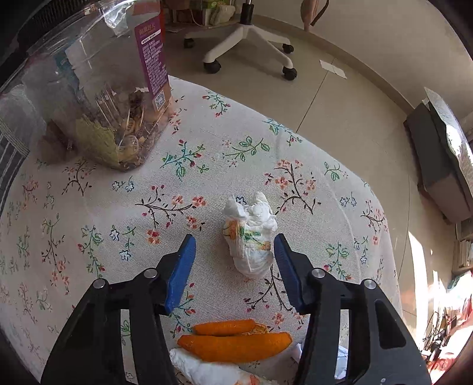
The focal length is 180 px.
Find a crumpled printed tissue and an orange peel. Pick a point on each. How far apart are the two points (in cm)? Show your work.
Crumpled printed tissue: pixel (251, 237), depth ~ 11.2 cm
Orange peel: pixel (233, 341), depth ~ 9.1 cm
Gap in the image plane ~ 7.0 cm
Depth gap = 11.2 - 9.1 = 2.1 cm
Straight-line distance = sqrt(gap in the image plane**2 + depth gap**2) = sqrt(7.0**2 + 2.1**2) = 7.3 cm
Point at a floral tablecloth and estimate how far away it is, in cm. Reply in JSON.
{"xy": [118, 207], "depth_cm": 13.1}
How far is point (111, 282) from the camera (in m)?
0.109
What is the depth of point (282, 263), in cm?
9.7
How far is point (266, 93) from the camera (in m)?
0.583
